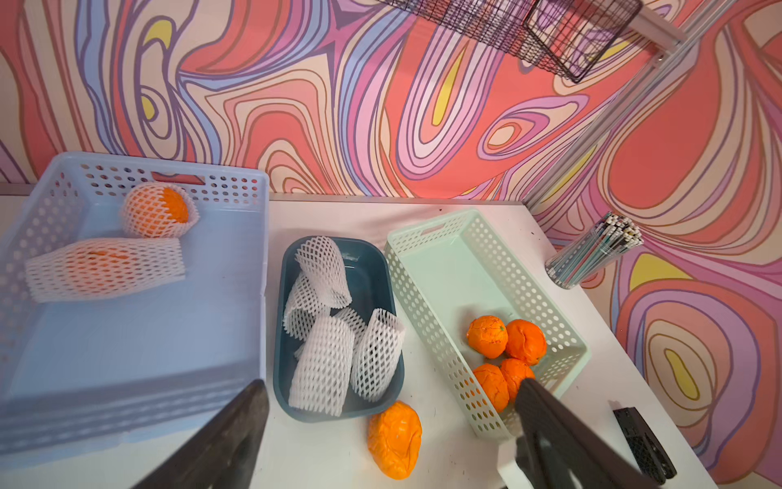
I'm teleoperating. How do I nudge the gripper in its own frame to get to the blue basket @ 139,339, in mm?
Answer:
316 mm to the left / 169 mm down / 190 mm forward.
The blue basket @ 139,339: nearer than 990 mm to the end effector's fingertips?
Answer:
Yes.
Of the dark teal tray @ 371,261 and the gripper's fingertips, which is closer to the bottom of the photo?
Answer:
The gripper's fingertips.
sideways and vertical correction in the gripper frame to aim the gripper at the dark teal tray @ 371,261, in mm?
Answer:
37 mm to the left / 160 mm down.
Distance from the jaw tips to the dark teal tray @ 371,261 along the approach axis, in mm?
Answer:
~350 mm.
